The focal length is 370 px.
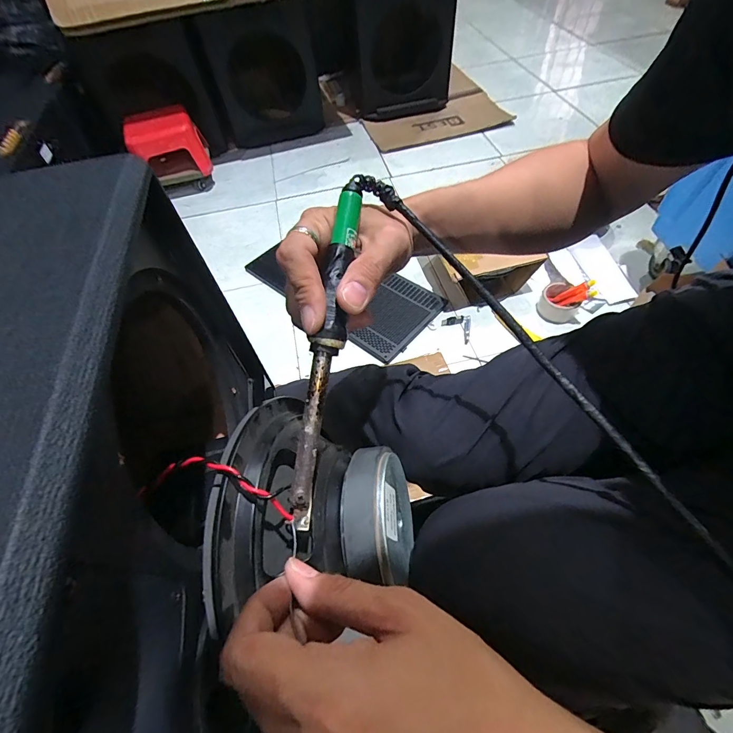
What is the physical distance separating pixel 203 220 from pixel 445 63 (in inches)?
48.90

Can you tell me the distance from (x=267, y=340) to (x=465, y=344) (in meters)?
0.50

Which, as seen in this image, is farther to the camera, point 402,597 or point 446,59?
point 446,59

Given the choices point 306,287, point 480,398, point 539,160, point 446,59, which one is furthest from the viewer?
point 446,59

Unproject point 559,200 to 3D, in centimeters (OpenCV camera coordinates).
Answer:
(18.4, -15.9, 35.7)

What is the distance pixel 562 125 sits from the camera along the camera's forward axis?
1498 mm

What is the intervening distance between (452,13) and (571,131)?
2.173 ft

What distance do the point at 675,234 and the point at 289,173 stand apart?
1.20 m

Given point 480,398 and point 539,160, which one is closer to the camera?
point 480,398

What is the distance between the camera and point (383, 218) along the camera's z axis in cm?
26.0

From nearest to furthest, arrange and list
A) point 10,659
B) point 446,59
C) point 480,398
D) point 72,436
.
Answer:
point 10,659, point 72,436, point 480,398, point 446,59

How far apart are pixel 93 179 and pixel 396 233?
0.18m

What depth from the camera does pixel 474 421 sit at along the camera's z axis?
30.8cm

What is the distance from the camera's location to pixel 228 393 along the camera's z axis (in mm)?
379

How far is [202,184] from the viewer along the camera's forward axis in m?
1.36

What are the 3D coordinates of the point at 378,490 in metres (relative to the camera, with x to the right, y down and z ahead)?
(0.008, 0.083, 0.250)

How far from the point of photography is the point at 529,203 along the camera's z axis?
351 millimetres

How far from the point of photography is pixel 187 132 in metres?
1.24

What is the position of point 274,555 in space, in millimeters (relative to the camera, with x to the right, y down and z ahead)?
(-60, 124, 244)

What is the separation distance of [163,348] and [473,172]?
1.36m

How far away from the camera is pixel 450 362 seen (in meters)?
0.86

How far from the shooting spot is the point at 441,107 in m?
1.64
